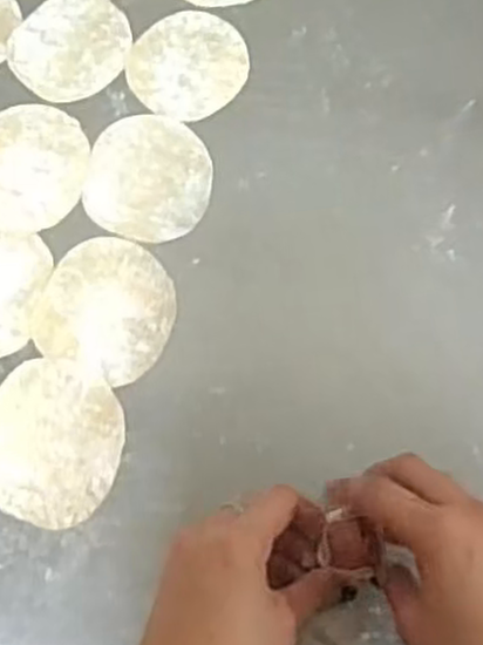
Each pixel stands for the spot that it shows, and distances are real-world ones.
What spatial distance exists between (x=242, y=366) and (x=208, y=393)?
0.081 ft

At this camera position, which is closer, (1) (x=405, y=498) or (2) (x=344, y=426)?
(1) (x=405, y=498)

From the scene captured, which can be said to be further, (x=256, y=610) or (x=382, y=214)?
(x=382, y=214)

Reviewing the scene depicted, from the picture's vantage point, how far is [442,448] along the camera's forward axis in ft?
1.67

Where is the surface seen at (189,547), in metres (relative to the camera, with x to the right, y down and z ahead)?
(-0.024, 0.099, 0.421)

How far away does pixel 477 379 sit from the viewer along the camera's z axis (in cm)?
52.5

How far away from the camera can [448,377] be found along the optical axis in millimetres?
523

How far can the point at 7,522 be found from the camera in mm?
487

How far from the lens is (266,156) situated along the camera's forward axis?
1.844ft

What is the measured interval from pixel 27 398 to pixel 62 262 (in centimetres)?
8.2

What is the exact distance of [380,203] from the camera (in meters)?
0.56

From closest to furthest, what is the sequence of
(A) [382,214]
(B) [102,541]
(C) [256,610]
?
(C) [256,610] → (B) [102,541] → (A) [382,214]

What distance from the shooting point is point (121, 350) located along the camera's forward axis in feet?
1.70

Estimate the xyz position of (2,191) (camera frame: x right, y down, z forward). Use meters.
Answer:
(-0.147, -0.080, 0.548)

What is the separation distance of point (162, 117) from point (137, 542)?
255mm

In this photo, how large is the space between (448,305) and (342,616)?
0.590ft

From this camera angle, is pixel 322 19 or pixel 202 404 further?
pixel 322 19

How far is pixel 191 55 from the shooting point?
583mm

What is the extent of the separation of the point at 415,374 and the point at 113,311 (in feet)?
0.57

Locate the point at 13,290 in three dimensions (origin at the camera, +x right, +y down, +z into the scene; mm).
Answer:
(-133, -19, 525)

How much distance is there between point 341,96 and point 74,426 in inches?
10.49

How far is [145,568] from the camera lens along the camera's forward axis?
484mm

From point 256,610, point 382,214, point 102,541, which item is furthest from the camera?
point 382,214
